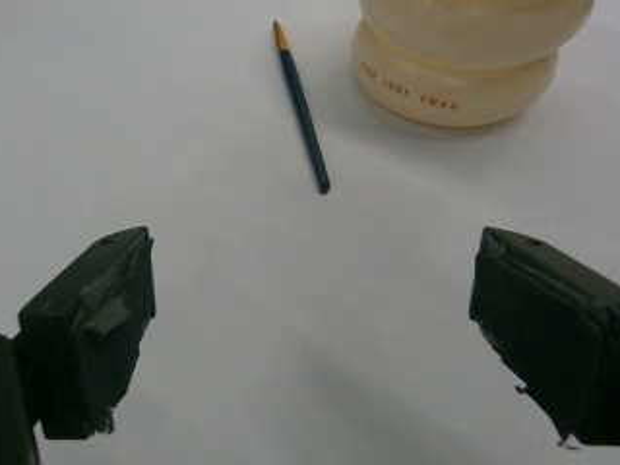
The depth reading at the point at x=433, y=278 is 17.4 centimeters.
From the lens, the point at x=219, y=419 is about 14.0 centimeters away.
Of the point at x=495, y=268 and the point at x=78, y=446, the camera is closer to the point at x=495, y=268.
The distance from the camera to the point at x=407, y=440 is 14.0 centimeters.
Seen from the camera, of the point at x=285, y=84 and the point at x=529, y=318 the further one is the point at x=285, y=84.
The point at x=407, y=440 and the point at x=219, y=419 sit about 6.2 centimeters from each other.
